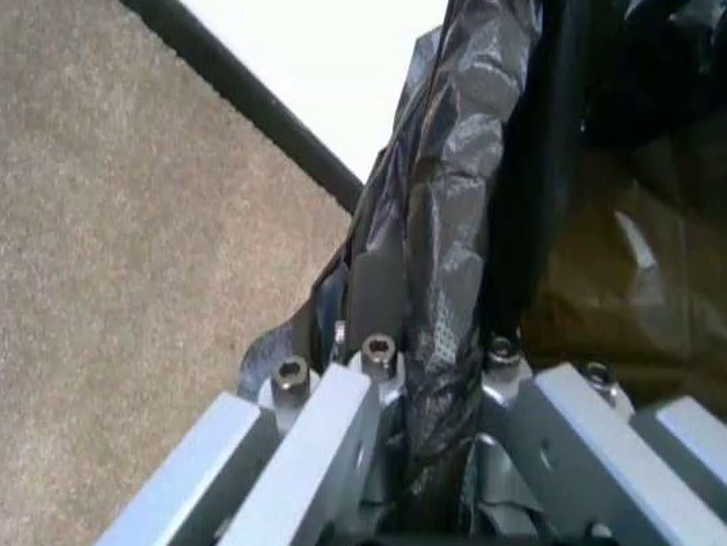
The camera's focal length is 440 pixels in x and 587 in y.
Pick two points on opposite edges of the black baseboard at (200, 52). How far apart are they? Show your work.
Actual size ≈ 3.9 cm
Opposite edges: (190, 64), (214, 38)
Size in the image = √((214 - 190)² + (64 - 38)²) = 35 px
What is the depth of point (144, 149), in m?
0.455
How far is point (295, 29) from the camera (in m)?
0.467
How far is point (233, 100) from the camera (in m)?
0.538
